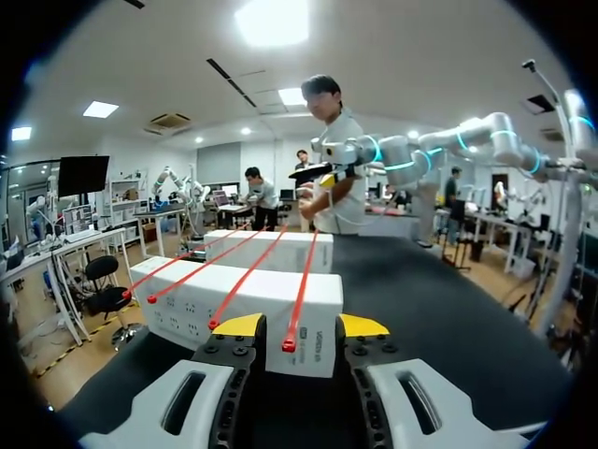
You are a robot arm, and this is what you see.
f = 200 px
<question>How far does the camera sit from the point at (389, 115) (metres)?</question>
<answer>Approx. 3.37 m.</answer>
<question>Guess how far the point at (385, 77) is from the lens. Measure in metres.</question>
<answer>Approx. 1.97 m.</answer>
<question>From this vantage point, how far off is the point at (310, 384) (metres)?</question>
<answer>Approx. 0.17 m.</answer>
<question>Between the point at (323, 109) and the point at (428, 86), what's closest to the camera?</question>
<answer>The point at (323, 109).</answer>
